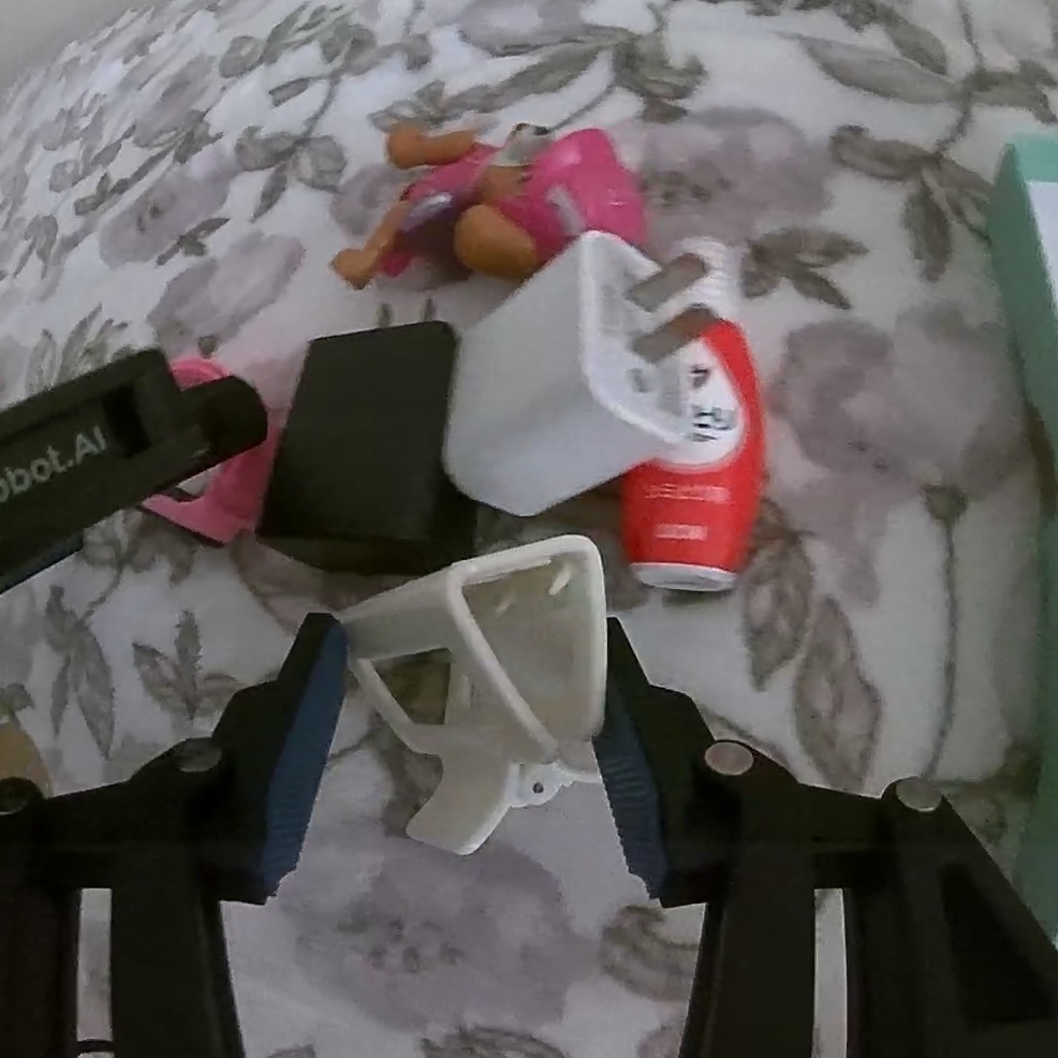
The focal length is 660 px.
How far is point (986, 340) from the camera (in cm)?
11.0
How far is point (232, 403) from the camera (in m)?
0.144
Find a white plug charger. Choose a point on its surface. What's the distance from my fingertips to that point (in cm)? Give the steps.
Where the fingertips would meet: pixel (460, 641), depth ≈ 12.9 cm
White plug charger: pixel (564, 396), depth ≈ 10.2 cm
Forward = object depth - fingertip depth = 10.2 - 12.9 = -2.7 cm
Right of the fingertips ≈ 1.6 cm
Down from the fingertips ≈ -4.6 cm
Straight-line distance = sqrt(forward^2 + right^2 + down^2) = sqrt((-2.7)^2 + 1.6^2 + (-4.6)^2) = 5.6 cm
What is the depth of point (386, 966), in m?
0.118
